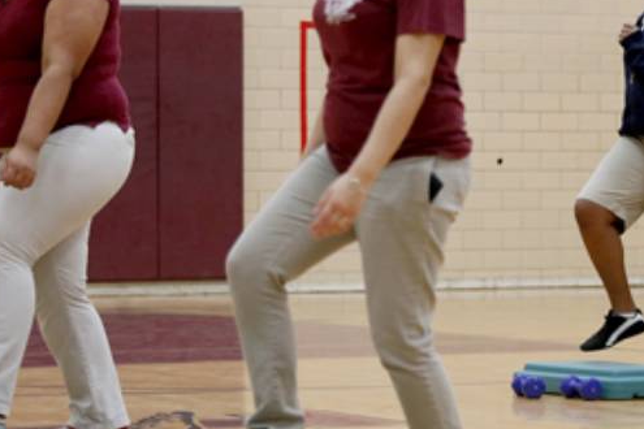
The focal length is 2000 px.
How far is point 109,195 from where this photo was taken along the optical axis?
6.42m

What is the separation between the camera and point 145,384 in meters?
8.78

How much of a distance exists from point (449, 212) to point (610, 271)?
12.8ft

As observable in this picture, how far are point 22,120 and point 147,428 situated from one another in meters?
1.30

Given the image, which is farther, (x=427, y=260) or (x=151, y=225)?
(x=151, y=225)

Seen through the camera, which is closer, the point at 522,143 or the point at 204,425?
the point at 204,425

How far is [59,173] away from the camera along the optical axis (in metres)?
6.17

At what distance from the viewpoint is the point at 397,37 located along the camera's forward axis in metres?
4.62

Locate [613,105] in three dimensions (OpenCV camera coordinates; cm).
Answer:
(242, -90, 1647)

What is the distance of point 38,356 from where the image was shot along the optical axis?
10.3m

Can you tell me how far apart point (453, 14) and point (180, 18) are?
1071 cm

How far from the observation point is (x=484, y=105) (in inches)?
632

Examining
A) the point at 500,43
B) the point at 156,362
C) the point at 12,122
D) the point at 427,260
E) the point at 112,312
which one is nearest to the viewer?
the point at 427,260

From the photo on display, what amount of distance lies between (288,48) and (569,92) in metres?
2.42

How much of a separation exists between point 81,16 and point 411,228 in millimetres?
1939

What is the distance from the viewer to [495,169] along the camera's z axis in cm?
1607

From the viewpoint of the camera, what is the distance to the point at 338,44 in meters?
4.77

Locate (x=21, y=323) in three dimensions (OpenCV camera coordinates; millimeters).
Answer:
(-910, 328, 6154)

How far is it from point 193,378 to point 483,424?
202 centimetres

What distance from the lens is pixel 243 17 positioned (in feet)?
50.4

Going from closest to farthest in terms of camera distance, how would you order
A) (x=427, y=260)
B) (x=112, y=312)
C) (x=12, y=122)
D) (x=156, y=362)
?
1. (x=427, y=260)
2. (x=12, y=122)
3. (x=156, y=362)
4. (x=112, y=312)

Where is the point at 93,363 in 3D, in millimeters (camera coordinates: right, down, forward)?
(-729, 474, 6467)

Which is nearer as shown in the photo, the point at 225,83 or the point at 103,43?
the point at 103,43
